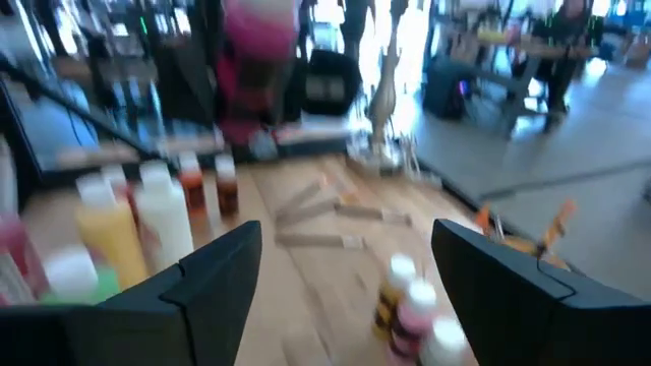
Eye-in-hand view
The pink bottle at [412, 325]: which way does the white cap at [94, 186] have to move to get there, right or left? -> Right
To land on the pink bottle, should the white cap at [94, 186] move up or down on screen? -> Down
